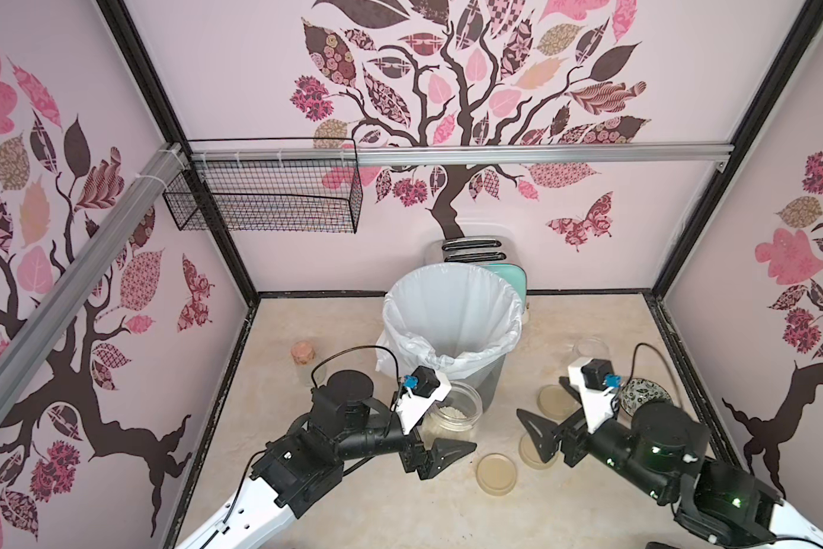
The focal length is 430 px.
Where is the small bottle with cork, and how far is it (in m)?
(302, 351), 0.967 m
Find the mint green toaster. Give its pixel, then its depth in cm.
(499, 255), 107.5 cm
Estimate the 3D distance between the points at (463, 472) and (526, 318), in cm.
44.5
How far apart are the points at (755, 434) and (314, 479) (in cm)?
93.9
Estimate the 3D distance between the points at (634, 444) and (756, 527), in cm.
13.9
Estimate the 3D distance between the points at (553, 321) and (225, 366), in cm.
88.8
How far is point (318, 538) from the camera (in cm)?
82.3
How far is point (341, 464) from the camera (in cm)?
52.3
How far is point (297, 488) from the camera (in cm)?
48.2
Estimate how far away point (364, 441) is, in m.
0.561
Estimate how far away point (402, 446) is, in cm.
58.7
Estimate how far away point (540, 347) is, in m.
1.126
